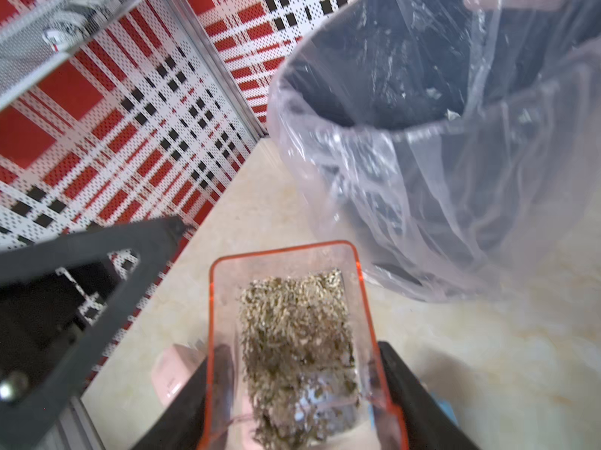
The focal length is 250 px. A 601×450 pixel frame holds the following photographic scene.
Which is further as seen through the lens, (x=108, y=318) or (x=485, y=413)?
(x=485, y=413)

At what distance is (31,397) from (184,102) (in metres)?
0.665

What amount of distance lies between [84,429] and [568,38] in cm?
80.0

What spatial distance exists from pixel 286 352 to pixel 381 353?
0.035 metres

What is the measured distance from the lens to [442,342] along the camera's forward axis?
0.321 meters

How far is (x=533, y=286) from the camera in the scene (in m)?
0.314

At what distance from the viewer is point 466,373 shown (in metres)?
0.296

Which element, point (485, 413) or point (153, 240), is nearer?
point (153, 240)

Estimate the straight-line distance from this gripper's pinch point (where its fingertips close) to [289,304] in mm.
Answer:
21

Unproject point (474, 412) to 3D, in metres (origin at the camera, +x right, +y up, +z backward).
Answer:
(0.189, -0.190, -0.277)

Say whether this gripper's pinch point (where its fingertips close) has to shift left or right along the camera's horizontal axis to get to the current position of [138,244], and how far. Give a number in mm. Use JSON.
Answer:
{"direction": "left", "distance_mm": 69}

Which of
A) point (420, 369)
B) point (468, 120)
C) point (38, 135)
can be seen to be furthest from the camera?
point (38, 135)

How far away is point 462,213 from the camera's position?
165 mm

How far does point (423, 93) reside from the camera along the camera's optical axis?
0.304 metres

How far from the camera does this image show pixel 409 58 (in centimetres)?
28.7

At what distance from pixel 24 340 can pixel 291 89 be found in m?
0.217

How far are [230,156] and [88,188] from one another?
0.362m

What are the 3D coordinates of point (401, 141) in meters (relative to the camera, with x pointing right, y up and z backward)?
(0.055, 0.042, -0.137)

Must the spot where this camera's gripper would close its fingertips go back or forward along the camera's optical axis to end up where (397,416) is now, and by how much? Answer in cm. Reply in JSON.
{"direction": "back", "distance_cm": 2.7}

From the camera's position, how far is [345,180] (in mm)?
186

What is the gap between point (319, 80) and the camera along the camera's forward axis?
261 mm

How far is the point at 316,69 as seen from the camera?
259 millimetres

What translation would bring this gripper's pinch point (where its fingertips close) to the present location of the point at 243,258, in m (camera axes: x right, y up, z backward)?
(-0.022, 0.037, -0.003)

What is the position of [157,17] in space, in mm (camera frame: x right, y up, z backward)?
(-313, 423, -542)

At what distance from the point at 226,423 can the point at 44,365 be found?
0.250 feet

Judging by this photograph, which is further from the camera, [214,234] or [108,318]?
[214,234]

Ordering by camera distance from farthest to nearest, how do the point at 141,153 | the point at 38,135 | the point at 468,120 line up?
the point at 141,153
the point at 38,135
the point at 468,120
